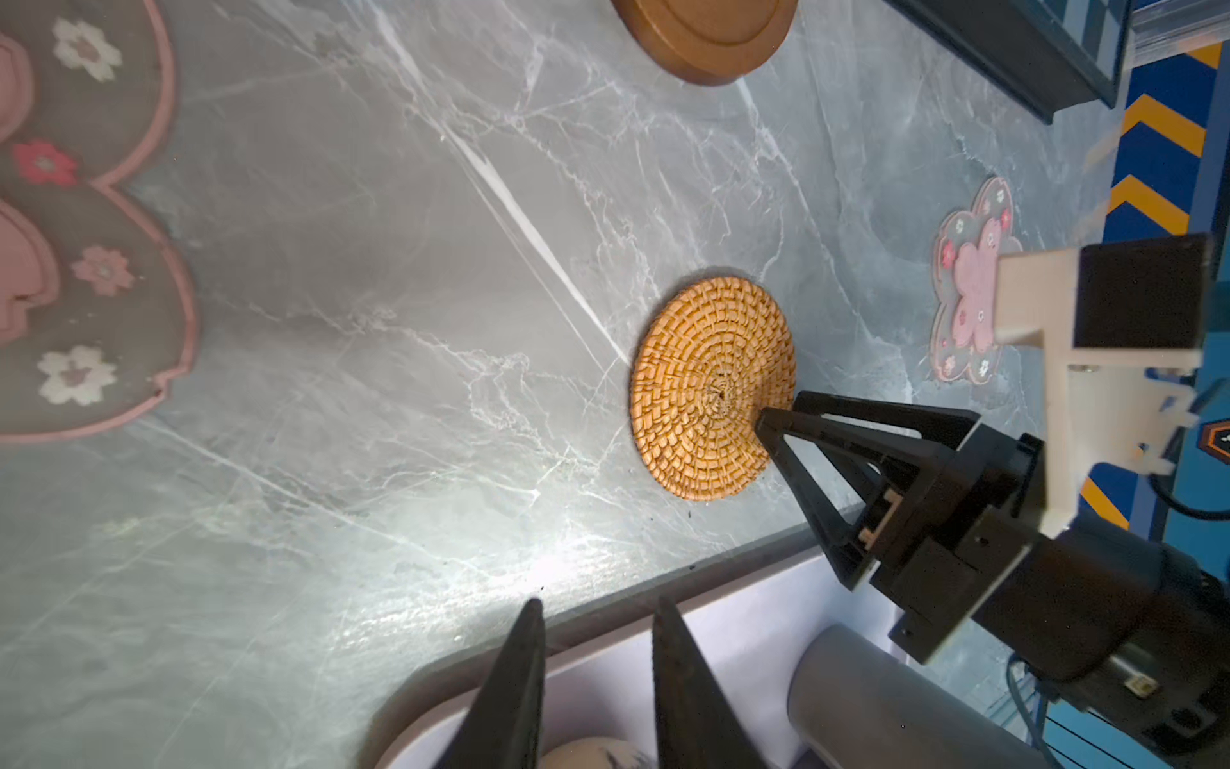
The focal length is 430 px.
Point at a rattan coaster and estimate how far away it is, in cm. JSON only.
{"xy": [715, 361], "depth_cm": 20.9}
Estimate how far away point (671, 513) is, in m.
0.218
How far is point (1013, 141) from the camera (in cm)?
33.4
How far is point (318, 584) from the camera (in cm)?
14.6
